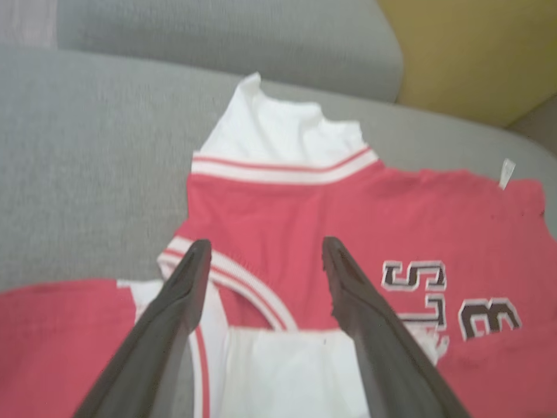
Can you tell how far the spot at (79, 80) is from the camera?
21.8 cm.
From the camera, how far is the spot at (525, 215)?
34.3 cm.
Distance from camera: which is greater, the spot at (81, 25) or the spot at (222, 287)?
The spot at (81, 25).
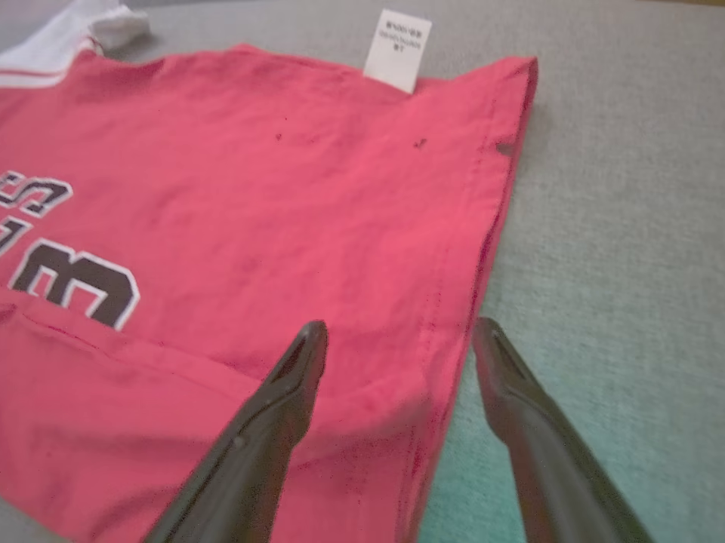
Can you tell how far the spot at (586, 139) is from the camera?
16.4 cm.
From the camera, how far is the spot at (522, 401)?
7.4 cm.
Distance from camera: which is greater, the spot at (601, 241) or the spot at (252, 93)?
The spot at (252, 93).
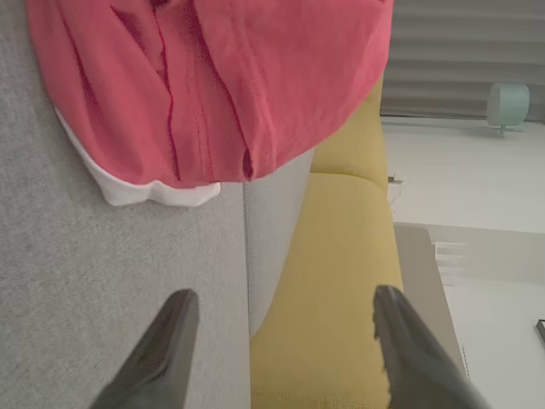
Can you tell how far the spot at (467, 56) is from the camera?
353.4 cm.
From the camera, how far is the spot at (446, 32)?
348.5 cm.
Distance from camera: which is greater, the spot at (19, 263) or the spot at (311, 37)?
The spot at (311, 37).
